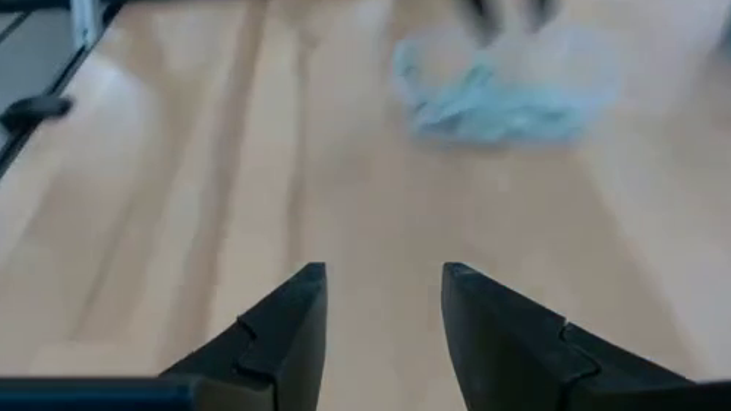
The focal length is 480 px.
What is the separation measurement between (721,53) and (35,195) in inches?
21.90

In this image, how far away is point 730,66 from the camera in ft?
1.313

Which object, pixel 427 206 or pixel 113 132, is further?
pixel 113 132

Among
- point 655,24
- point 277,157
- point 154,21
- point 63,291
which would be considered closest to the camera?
point 63,291

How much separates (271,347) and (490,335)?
0.037 metres

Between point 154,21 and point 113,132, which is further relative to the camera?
point 154,21

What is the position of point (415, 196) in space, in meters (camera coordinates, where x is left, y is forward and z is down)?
(-0.031, 0.310, -0.006)

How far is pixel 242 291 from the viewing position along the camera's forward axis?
0.865ft

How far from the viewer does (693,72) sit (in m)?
0.396

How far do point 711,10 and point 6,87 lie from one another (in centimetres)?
68.2

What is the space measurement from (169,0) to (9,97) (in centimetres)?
22.2

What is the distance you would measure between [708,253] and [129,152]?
0.386m

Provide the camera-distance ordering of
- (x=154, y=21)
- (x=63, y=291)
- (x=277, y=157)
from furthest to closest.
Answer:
(x=154, y=21) → (x=277, y=157) → (x=63, y=291)

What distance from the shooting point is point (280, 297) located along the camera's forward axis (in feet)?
0.276

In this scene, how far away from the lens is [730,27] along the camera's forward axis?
16.28 inches

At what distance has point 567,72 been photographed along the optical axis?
40.5 cm

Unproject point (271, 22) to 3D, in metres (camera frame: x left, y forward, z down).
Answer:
(0.101, 0.499, -0.196)

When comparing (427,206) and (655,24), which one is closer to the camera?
(427,206)

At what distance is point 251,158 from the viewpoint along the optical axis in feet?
1.127

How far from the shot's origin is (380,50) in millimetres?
444

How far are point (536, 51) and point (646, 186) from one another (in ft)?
0.574

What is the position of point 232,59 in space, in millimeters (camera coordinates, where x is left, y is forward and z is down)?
(129, 447, -141)

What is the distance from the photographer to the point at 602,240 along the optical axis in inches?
11.05
